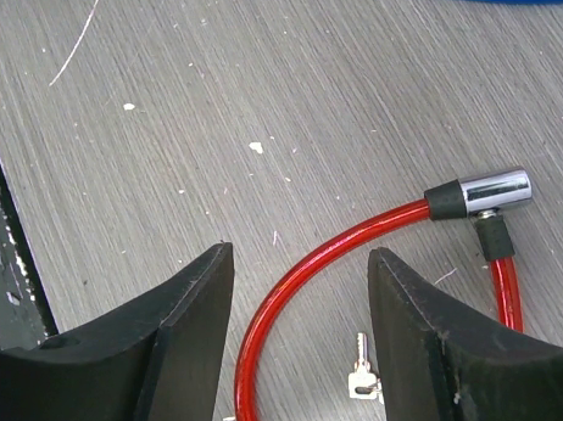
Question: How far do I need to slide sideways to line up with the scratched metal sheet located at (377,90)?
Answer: 50 mm right

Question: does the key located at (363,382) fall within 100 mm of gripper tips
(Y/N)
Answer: N

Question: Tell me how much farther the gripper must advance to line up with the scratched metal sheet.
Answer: 184 mm

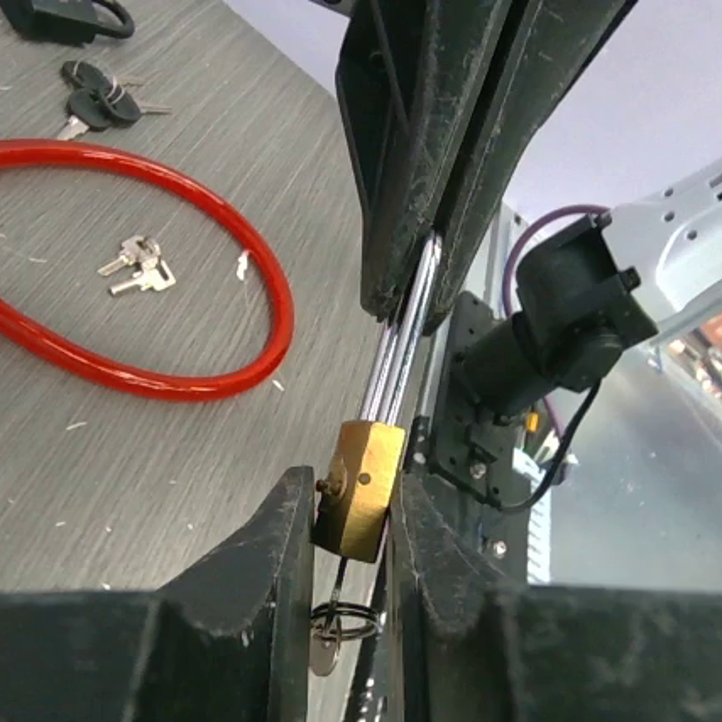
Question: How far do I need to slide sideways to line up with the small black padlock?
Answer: 186 mm left

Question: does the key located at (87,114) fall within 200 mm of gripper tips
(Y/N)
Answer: N

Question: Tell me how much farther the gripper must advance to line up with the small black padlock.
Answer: 366 mm

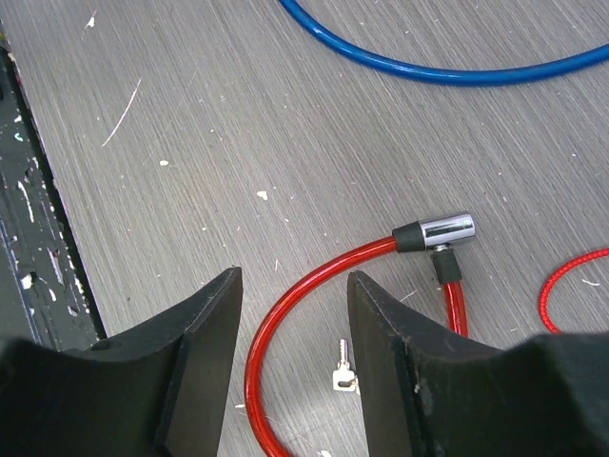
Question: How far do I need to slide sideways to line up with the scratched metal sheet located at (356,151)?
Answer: 52 mm right

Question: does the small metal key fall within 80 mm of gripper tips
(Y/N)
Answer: N

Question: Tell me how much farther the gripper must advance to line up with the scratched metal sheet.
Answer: 185 mm

